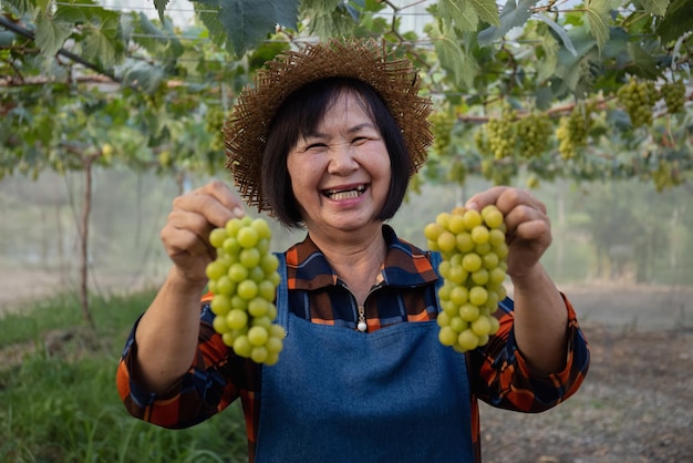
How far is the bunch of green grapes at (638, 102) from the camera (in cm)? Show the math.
Edges: (635, 78), (635, 127)
Physical size ≈ 21.9 cm
Size in the image = 127 - 78 = 49 px
Focal length ≈ 630 px
Distance = focal length × physical size / size in the image = 630 × 21.9 / 49 = 281.6 cm
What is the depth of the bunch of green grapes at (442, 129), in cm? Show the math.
Edges: (446, 111), (437, 153)
Physical size ≈ 26.3 cm
Size in the image = √((446 - 437)² + (153 - 111)²) = 43 px
Distance = focal length × physical size / size in the image = 630 × 26.3 / 43 = 385.3 cm
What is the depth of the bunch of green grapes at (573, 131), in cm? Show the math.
Edges: (578, 104), (566, 159)
Physical size ≈ 31.8 cm
Size in the image = √((578 - 566)² + (159 - 104)²) = 56 px
Distance = focal length × physical size / size in the image = 630 × 31.8 / 56 = 357.8 cm
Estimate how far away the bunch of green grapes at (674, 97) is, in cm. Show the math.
Edges: (673, 82), (673, 113)
Physical size ≈ 13.5 cm
Size in the image = 113 - 82 = 31 px
Distance = focal length × physical size / size in the image = 630 × 13.5 / 31 = 274.4 cm
